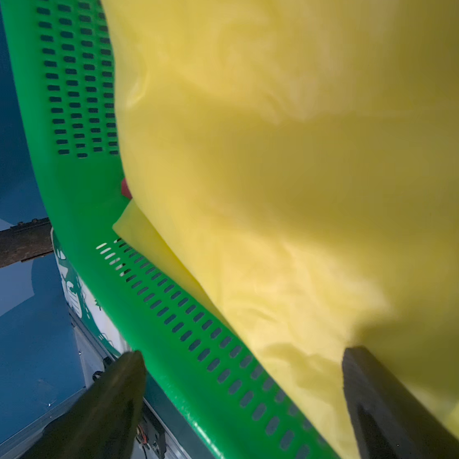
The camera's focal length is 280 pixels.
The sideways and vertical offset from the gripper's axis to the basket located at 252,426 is 0.7 centimeters to the right and 3.8 centimeters down.
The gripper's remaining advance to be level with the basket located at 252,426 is 0.6 centimeters.
